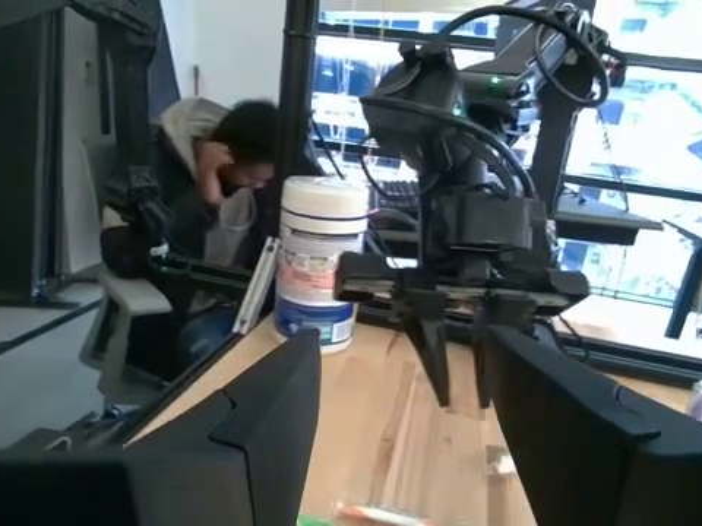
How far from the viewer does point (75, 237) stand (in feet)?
8.933

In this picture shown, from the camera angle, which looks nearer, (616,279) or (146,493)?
(146,493)

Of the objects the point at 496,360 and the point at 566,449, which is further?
the point at 496,360

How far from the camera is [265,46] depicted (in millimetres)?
3218

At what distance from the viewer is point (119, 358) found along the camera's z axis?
1.179m

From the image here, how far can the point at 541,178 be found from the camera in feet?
1.923

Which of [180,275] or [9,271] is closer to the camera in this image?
[180,275]

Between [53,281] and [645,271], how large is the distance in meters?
3.556

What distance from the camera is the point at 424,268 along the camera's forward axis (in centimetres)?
34.3

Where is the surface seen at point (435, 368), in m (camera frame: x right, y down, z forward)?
(0.056, 0.071, 0.314)

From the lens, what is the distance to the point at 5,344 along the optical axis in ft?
6.733

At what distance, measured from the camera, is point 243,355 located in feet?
1.911

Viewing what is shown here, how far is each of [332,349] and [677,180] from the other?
356.8cm

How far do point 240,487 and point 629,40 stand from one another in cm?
392.3

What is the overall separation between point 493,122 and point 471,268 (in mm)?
122

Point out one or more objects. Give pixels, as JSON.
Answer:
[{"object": "seated person", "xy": [218, 181]}]

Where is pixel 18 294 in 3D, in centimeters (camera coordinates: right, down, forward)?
(-172.6, 16.4, 249.4)

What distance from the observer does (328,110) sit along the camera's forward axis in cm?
347.9
